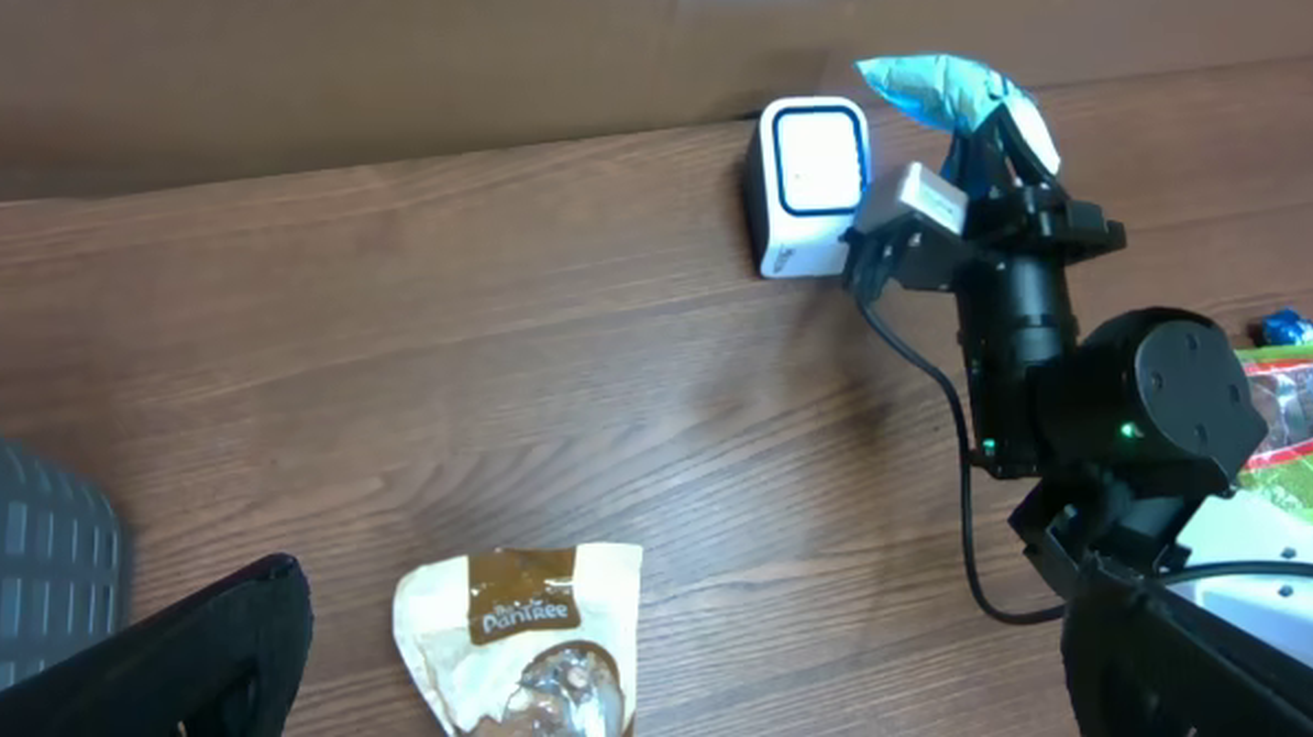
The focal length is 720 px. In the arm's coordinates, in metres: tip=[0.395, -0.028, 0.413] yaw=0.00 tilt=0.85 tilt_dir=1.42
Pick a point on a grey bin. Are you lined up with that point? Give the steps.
Grey bin: pixel (49, 542)
Going straight down, the gripper lands at: (573, 622)
Offset right in the picture ≈ -0.269 m
Offset up in the picture ≈ 0.034 m
Picture right, in the arm's axes = (cos(yaw), sin(yaw)) = (cos(0.00), sin(0.00)) = (1.000, 0.000)
Picture up, in the arm's axes = (-sin(yaw), cos(yaw)) = (0.000, 1.000)
Move = offset right × picture right + offset up × picture up = -0.269 × (1.000, 0.000) + 0.034 × (0.000, 1.000) = (-0.269, 0.034) m
Target = tip + move = (0.395, -0.028) + (-0.269, 0.034) = (0.126, 0.006) m
Distance to move = √((-0.269)² + 0.034²) = 0.271 m
Lined up (within 0.02 m)? 0.271 ≥ 0.02, so no
